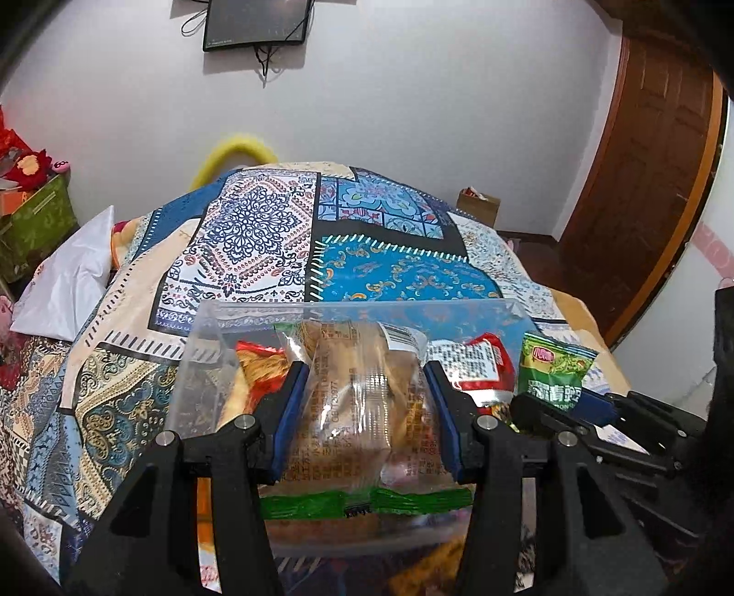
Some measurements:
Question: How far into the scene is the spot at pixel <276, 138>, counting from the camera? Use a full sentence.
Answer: The spot at pixel <276, 138> has a depth from the camera of 100.7 centimetres.

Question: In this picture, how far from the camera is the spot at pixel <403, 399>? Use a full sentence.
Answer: From where the picture was taken, the spot at pixel <403, 399> is about 9.2 centimetres away.

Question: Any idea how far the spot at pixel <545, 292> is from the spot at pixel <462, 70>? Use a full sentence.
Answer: The spot at pixel <545, 292> and the spot at pixel <462, 70> are 118.5 centimetres apart.

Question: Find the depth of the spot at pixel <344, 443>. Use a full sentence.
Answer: The z-distance from the camera to the spot at pixel <344, 443> is 8.1 centimetres.

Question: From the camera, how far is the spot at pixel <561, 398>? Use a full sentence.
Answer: The photo places the spot at pixel <561, 398> at a depth of 12.3 centimetres.

